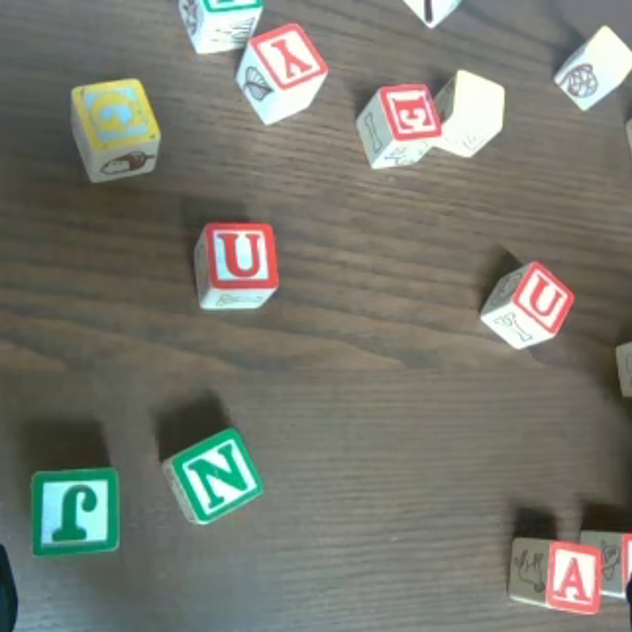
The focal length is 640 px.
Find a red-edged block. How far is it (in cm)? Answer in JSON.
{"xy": [576, 560], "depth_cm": 30.0}
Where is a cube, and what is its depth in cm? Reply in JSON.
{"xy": [112, 116], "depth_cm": 26.9}
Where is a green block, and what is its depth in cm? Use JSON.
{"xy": [214, 474], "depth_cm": 25.2}
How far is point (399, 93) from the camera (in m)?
0.323
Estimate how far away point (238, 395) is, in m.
0.294
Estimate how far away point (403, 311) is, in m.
0.333
